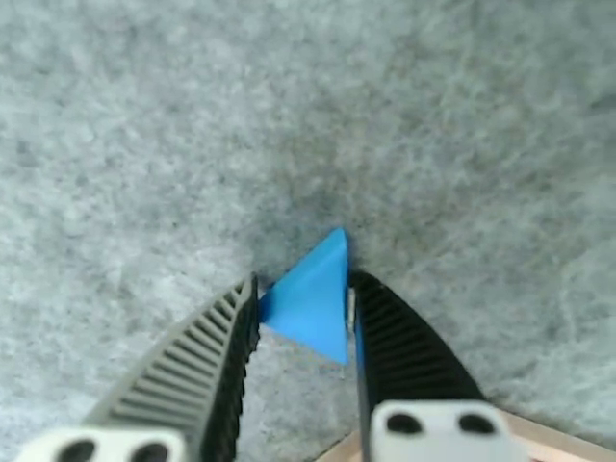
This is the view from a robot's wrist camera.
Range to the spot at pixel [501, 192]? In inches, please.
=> It's roughly 3.5 inches from the lens.
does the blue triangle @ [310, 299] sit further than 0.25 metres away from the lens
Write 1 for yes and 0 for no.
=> 0
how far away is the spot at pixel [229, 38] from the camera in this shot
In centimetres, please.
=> About 7.6 centimetres from the camera.
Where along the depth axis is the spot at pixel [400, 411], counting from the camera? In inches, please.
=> Its depth is about 3.0 inches.
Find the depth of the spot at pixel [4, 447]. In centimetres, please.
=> Somewhere near 19.4 centimetres.
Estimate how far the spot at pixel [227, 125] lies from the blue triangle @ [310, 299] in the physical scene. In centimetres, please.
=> I get 4.8 centimetres.
